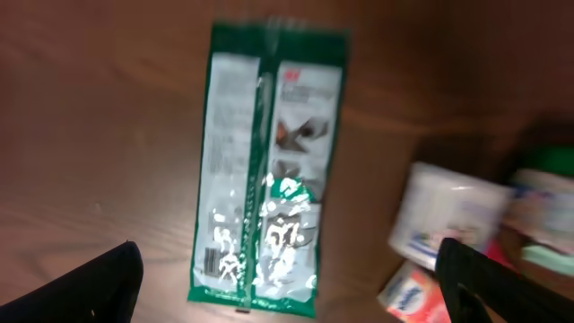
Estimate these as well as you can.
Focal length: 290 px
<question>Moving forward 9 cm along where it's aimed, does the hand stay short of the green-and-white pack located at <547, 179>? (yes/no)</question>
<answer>Yes.</answer>
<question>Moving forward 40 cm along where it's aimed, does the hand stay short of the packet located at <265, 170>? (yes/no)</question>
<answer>No.</answer>
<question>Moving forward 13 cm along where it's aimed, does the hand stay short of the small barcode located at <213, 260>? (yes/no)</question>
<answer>Yes.</answer>
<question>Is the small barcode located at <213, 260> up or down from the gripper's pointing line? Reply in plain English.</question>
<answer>To aim directly at the small barcode located at <213, 260>, the end effector must shift, in its own frame, down.</answer>
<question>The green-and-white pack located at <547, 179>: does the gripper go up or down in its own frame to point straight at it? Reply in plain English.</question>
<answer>In the gripper's own frame, pointing straight at the green-and-white pack located at <547, 179> requires the gripper to move down.</answer>
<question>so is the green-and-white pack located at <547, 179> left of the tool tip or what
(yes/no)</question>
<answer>No.</answer>
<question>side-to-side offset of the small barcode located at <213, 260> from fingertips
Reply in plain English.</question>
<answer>I need to move sideways to line up with the small barcode located at <213, 260>, and the move is 0.078 m left.</answer>
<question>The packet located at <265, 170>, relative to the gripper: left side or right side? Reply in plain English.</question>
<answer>Relative to the end effector, the packet located at <265, 170> falls on the left.</answer>
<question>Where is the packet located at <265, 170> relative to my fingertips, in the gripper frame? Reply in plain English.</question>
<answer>Measured from the fingertips in the gripper's own frame, the packet located at <265, 170> lies 0.021 m left, 0.059 m down and 0.188 m forward.</answer>
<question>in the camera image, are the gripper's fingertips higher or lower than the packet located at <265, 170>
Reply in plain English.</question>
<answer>The gripper's fingertips are lower in the camera image.</answer>
